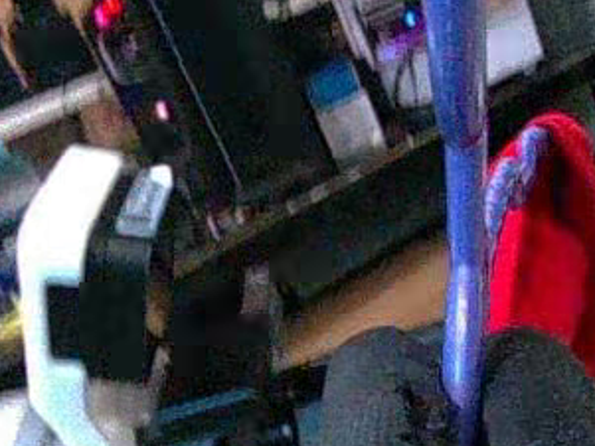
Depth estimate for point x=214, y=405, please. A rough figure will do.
22 centimetres
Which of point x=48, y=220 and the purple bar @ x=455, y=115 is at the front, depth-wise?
the purple bar @ x=455, y=115
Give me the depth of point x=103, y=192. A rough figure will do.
21 centimetres
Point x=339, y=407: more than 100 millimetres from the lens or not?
no
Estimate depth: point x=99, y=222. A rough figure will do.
20 centimetres
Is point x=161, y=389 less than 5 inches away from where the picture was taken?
no
